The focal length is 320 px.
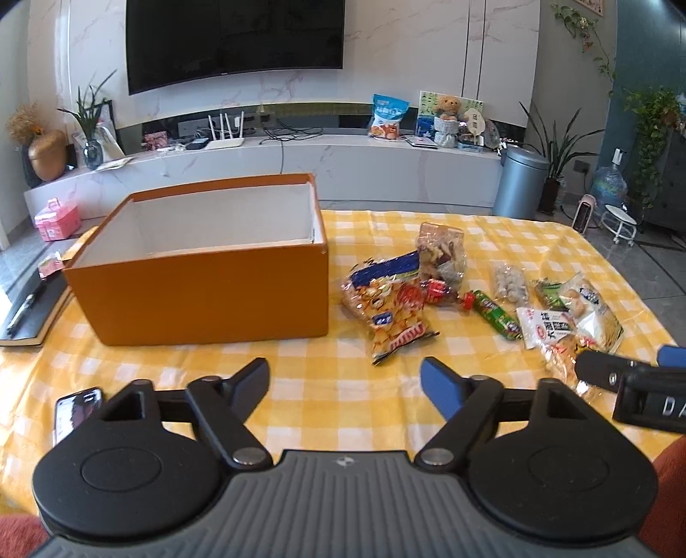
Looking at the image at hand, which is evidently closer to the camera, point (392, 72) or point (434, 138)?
point (392, 72)

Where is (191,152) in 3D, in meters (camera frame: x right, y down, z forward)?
(-0.774, -0.687, 1.400)

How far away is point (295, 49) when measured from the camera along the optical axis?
1.23m

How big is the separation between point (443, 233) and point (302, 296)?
22.8 cm

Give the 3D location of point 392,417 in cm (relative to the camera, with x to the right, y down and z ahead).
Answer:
(4.5, 11.9, 27.4)

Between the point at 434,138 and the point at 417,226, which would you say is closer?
the point at 417,226

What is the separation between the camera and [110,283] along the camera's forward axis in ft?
0.87

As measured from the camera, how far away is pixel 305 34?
1185 mm

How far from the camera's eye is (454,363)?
32.3cm

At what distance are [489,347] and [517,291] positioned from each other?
0.380 feet

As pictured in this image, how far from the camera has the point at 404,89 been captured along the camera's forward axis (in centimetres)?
147.1

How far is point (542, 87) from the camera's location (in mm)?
1400

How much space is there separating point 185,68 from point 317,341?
1675mm

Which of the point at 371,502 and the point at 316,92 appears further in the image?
the point at 316,92

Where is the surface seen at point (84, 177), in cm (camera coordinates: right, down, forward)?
(-153.6, -64.5, 134.5)

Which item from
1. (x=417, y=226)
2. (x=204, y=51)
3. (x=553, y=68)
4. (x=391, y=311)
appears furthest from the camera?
(x=553, y=68)

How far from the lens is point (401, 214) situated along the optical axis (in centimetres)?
59.8

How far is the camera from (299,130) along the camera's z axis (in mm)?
1606

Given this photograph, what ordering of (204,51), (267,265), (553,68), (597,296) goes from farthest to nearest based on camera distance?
(553,68)
(204,51)
(597,296)
(267,265)

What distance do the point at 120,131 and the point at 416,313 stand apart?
2098mm

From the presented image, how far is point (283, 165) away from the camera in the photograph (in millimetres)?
1472

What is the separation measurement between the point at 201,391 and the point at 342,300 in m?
0.31

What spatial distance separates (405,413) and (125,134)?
213.5 cm
